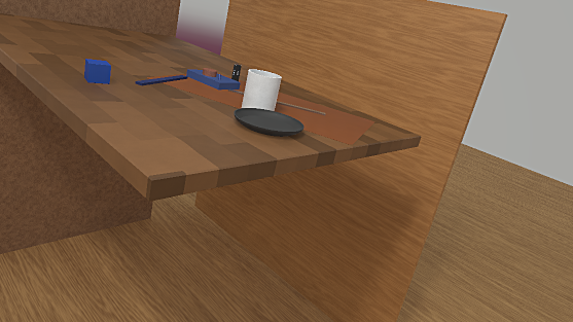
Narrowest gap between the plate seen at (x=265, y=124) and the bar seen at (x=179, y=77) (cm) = 22 centimeters
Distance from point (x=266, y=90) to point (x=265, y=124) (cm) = 9 centimeters
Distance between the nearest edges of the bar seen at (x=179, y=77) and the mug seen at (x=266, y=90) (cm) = 19 centimeters
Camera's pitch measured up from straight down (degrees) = 69°
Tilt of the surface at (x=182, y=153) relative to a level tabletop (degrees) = 0°
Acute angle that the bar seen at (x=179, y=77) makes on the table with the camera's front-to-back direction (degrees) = 14°
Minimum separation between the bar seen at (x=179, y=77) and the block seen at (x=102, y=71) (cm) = 5 centimeters
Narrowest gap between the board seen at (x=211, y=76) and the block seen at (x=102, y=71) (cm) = 22 centimeters
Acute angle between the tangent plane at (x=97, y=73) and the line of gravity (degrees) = 0°
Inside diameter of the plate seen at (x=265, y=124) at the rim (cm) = 13 centimeters
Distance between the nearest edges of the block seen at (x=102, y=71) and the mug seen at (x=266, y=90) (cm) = 25 centimeters
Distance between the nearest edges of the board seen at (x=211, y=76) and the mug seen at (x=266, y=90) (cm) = 12 centimeters
